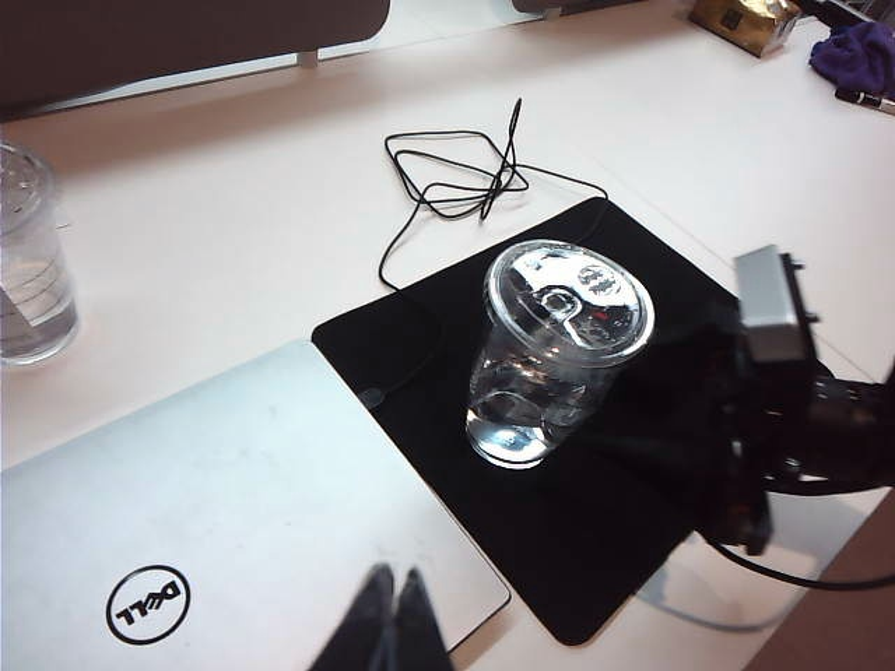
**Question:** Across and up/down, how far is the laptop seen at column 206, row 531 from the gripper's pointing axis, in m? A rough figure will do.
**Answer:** It's 0.14 m to the left and 0.20 m down.

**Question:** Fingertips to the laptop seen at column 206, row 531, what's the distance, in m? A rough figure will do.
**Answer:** 0.31 m away.

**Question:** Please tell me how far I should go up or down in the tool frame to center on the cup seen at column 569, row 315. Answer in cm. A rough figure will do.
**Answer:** The up/down offset of the cup seen at column 569, row 315 from the tool axis, in the gripper's frame, is 8 cm down.

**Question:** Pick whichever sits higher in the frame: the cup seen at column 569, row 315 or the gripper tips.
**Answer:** In the frame, the cup seen at column 569, row 315 appears higher than the gripper tips.

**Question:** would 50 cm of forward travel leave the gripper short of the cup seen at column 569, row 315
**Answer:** no

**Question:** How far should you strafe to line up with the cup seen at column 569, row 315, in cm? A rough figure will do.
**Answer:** It's 7 cm to the right.

